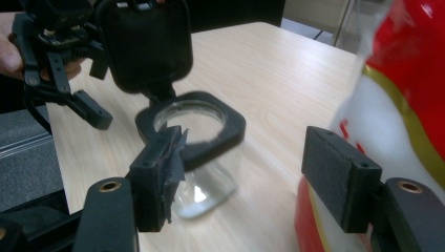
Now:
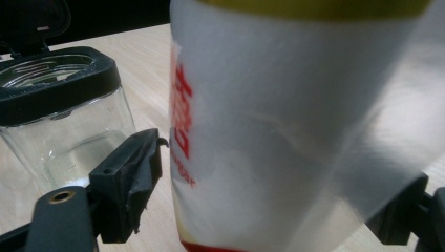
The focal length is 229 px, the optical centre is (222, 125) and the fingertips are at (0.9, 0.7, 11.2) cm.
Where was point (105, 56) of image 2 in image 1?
[235, 111]
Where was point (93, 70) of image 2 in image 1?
[235, 129]
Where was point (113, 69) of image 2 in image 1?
[244, 125]
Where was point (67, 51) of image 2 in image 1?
[193, 97]
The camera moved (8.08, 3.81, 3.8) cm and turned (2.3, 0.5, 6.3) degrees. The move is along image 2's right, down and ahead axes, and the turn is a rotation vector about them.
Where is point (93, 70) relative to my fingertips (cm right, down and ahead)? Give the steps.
Same point in image 1: (235, 129)
Lens distortion: small
With the camera's turn undone = (235, 129) rotated by (-2.3, -0.5, -6.3) degrees = (234, 137)
Disparity in x = 234 - 93 = 141 px
Pixels from centre = 234 - 222 = 12 px
Depth = (focal length × move right - pixels from centre × move ahead) / disparity = (229 × 8.08 - 12 × 3.8) / 141 = (1850.32 - 45.6) / 141 = 1804.72 / 141 = 12.8 cm
Right of the camera = (x - centre x) × depth / focal length = (93 - 222) × 12.8 / 229 = -7.2 cm
Down from the camera = (y - centre y) × depth / focal length = (70 - 125) × 12.8 / 229 = -3.1 cm
Offset = (right, down, depth) - fingertips = (-7.2, -3.1, 12.8) - (0.9, 0.7, 11.2) = (-8.1, -3.8, 1.6) cm
Is that point where the fingertips would close? no
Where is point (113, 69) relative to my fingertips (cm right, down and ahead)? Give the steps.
Same point in image 1: (244, 125)
Lens distortion: small
With the camera's turn undone = (244, 125) rotated by (-2.3, -0.5, -6.3) degrees = (242, 132)
Disparity in x = 242 - 113 = 129 px
Pixels from centre = 242 - 222 = 20 px
Depth = (focal length × move right - pixels from centre × move ahead) / disparity = (229 × 8.08 - 20 × 3.8) / 129 = (1850.32 - 76) / 129 = 1774.32 / 129 = 13.8 cm
Right of the camera = (x - centre x) × depth / focal length = (113 - 222) × 13.8 / 229 = -6.6 cm
Down from the camera = (y - centre y) × depth / focal length = (69 - 125) × 13.8 / 229 = -3.4 cm
Offset = (right, down, depth) - fingertips = (-6.6, -3.4, 13.8) - (0.9, 0.7, 11.2) = (-7.5, -4.1, 2.6) cm
Is that point where the fingertips would close? no
